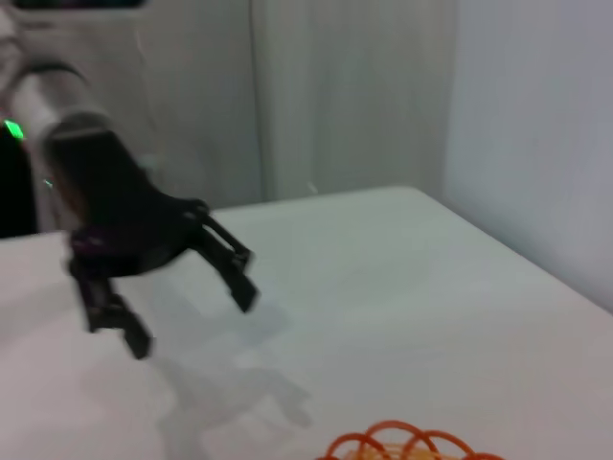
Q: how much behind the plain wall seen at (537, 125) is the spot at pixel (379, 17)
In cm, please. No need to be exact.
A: 30 centimetres.
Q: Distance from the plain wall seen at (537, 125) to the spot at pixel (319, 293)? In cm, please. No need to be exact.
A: 30 centimetres.
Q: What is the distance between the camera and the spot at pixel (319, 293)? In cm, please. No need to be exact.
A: 58 centimetres.
